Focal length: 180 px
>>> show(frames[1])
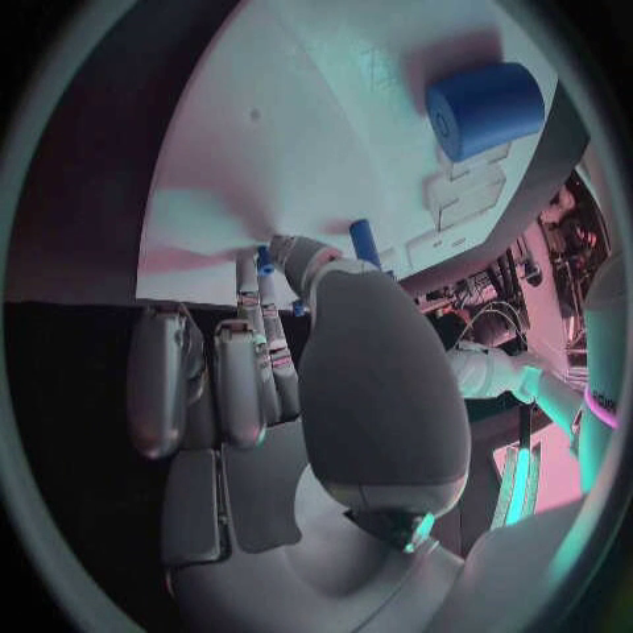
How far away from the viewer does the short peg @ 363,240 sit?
It's about 12 centimetres away.
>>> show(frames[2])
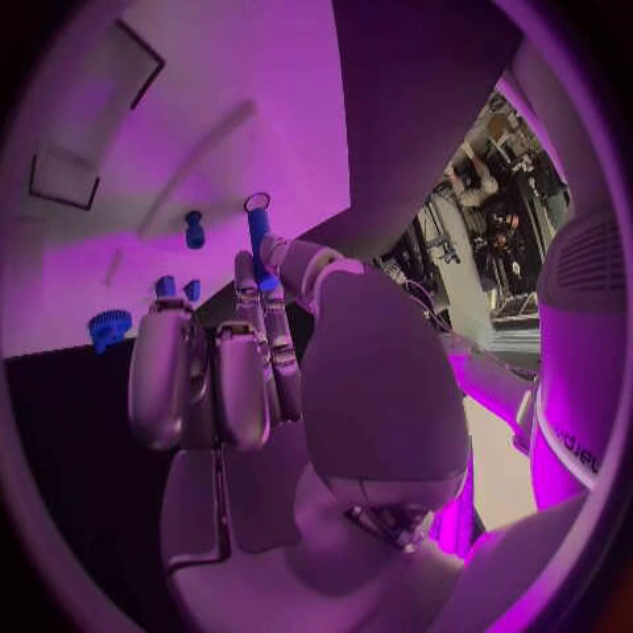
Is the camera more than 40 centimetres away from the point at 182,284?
No
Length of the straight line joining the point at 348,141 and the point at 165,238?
Looks like 16 centimetres.
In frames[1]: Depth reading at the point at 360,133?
Approximately 7 centimetres.
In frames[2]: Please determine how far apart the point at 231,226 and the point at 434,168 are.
28 centimetres or so.
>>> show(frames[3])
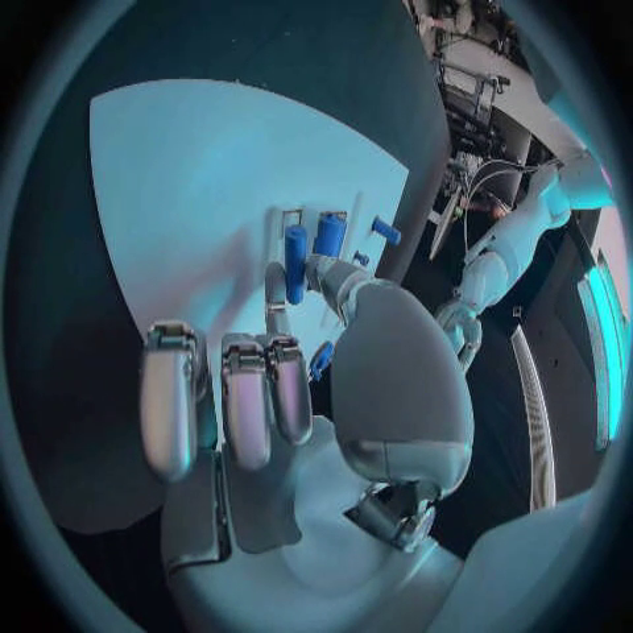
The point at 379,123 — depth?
15 centimetres from the camera.
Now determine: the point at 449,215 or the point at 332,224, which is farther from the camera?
That would be the point at 449,215.
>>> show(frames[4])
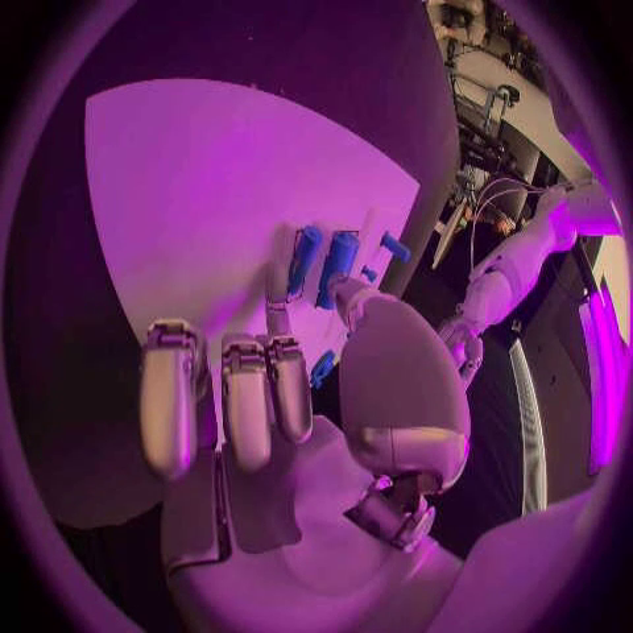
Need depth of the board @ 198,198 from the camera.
Somewhere near 7 centimetres.
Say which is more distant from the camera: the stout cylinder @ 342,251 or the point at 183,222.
The stout cylinder @ 342,251 is more distant.
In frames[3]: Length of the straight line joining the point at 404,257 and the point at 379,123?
Just about 45 centimetres.
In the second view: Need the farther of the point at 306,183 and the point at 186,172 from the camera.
The point at 306,183, by depth.
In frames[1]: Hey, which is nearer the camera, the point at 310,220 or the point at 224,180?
That would be the point at 224,180.
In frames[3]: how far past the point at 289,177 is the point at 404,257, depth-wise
Depth difference is 41 centimetres.
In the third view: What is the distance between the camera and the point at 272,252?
I'd estimate 15 centimetres.
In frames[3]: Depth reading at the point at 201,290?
Depth: 11 centimetres.
